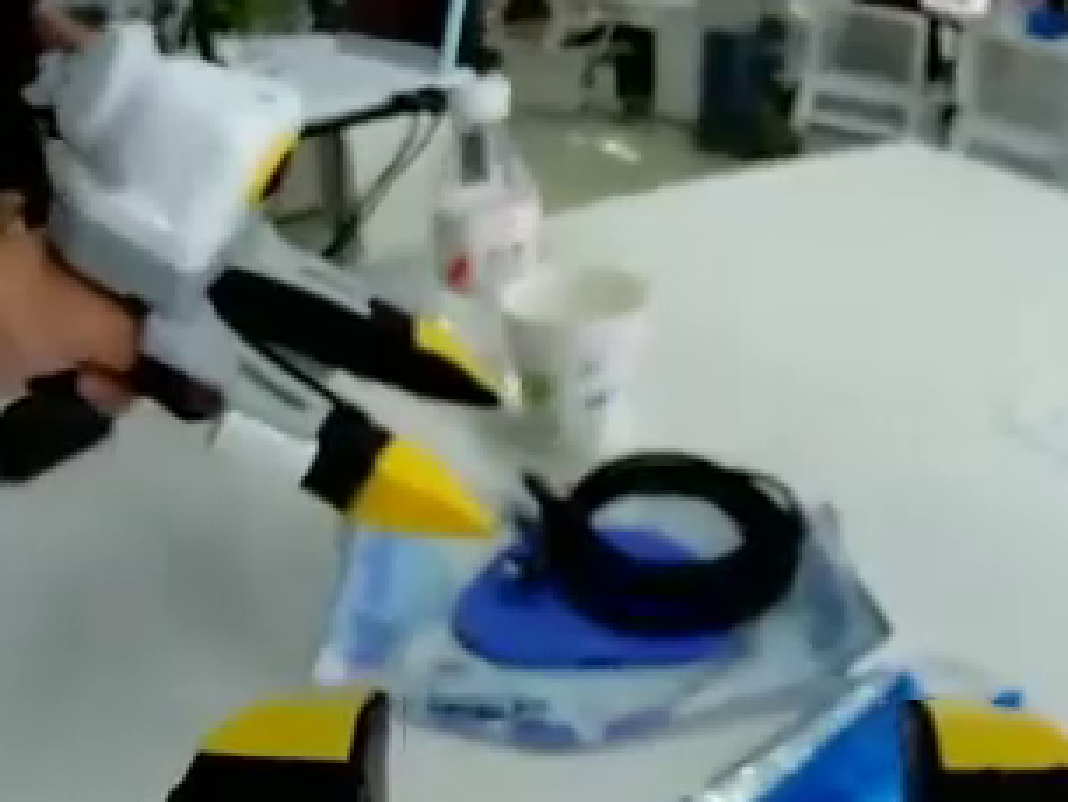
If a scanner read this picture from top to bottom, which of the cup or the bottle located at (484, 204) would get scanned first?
The bottle.
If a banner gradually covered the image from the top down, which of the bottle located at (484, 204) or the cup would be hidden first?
The bottle.
